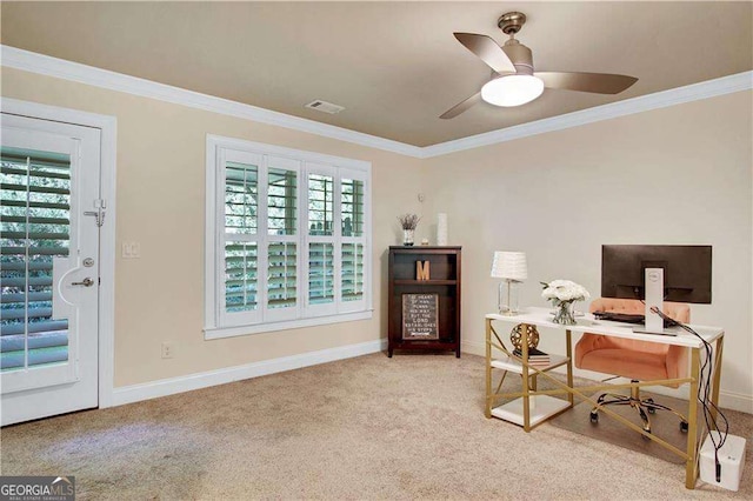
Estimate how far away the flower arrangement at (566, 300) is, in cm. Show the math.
Opposite edges: (541, 296), (589, 296)
True size: about 30.5 cm
Size in the image = 589 - 541 = 48 px
Focal length: about 420 px
Depth = focal length * true size / size in the image = 420 * 30.5 / 48 = 266.9 cm
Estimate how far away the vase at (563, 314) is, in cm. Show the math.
Opposite edges: (565, 301), (565, 325)
True size: about 15.1 cm
Size in the image = 325 - 301 = 24 px
Depth = focal length * true size / size in the image = 420 * 15.1 / 24 = 264.2 cm
